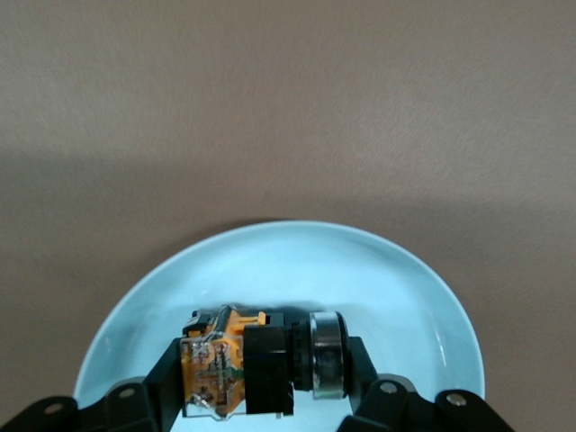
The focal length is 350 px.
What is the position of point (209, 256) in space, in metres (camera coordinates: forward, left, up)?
(0.152, 0.036, -0.016)

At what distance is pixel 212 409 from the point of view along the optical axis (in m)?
0.13

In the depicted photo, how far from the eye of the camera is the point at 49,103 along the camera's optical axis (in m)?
0.14

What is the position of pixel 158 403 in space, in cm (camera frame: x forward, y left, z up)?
(11.8, 4.5, -6.3)

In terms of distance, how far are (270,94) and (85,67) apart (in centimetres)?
7.5

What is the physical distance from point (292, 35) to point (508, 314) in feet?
0.57

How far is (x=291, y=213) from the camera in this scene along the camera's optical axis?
159 mm

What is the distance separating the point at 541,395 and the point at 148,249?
0.22 meters

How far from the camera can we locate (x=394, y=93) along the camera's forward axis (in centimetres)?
15.6

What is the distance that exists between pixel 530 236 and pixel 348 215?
9.6 cm

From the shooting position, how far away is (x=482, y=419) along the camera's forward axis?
0.09 m

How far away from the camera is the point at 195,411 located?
0.13 metres

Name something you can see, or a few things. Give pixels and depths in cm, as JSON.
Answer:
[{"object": "orange switch", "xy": [244, 369], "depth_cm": 12.9}]

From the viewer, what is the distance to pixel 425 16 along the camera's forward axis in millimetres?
152

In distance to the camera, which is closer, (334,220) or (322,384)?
(322,384)

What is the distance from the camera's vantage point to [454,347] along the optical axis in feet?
0.54
